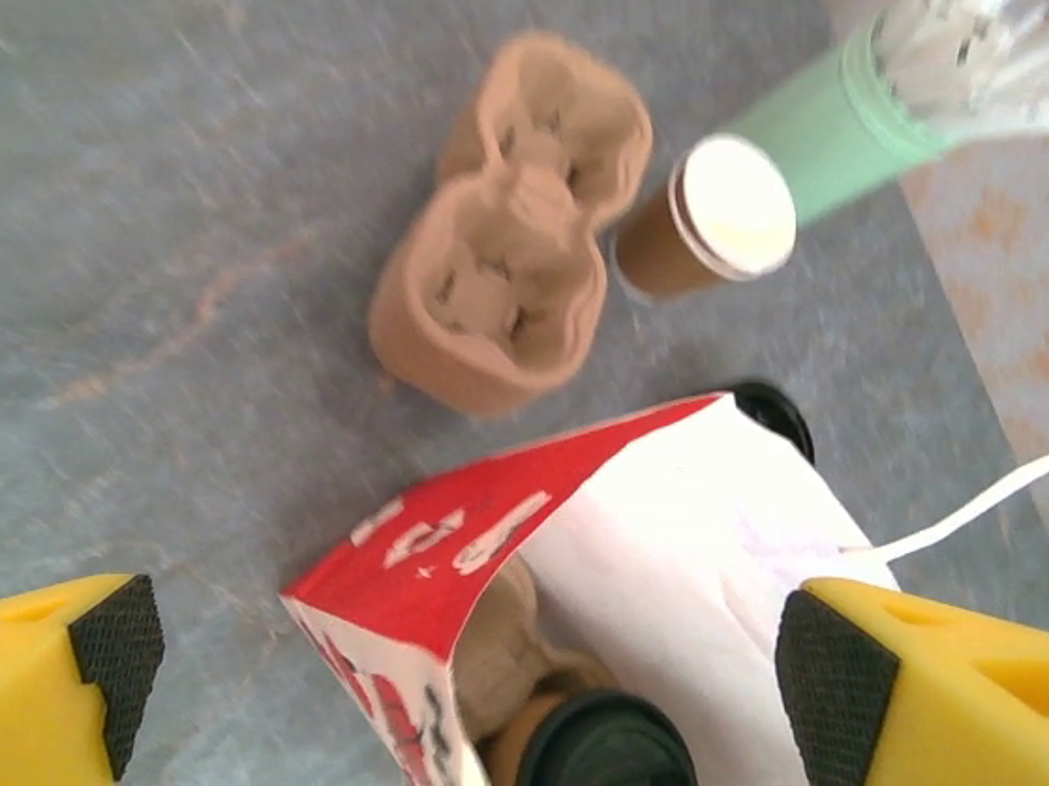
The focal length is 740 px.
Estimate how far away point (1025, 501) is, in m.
0.650
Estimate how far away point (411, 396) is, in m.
0.454
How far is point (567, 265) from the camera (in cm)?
40.8
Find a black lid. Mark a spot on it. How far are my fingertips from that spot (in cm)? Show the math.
Where the fingertips would meet: pixel (469, 610), depth ~ 9.4 cm
Black lid: pixel (605, 738), depth ~ 32.1 cm
Forward = object depth - fingertip depth = 32.1 - 9.4 = 22.7 cm
Right of the fingertips ~ 6.2 cm
Down from the fingertips ~ 14.1 cm
Distance = sqrt(forward**2 + right**2 + down**2) = sqrt(22.7**2 + 6.2**2 + 14.1**2) = 27.4 cm
